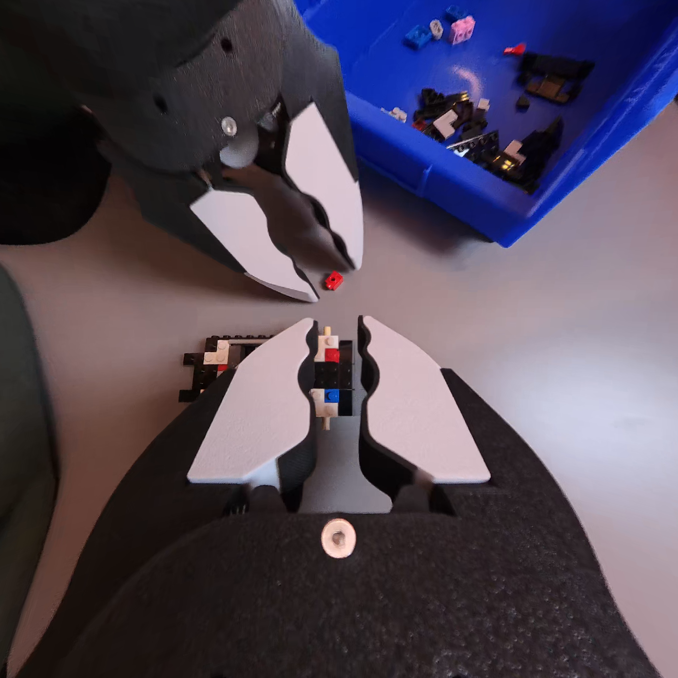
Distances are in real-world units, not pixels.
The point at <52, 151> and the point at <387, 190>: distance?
around 27.0cm
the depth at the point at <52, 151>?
around 22.8cm
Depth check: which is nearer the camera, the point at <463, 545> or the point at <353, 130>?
the point at <463, 545>
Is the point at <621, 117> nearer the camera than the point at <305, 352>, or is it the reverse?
the point at <305, 352>
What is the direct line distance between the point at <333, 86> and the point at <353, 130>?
around 6.2cm
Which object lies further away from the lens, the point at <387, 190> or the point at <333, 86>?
the point at <387, 190>
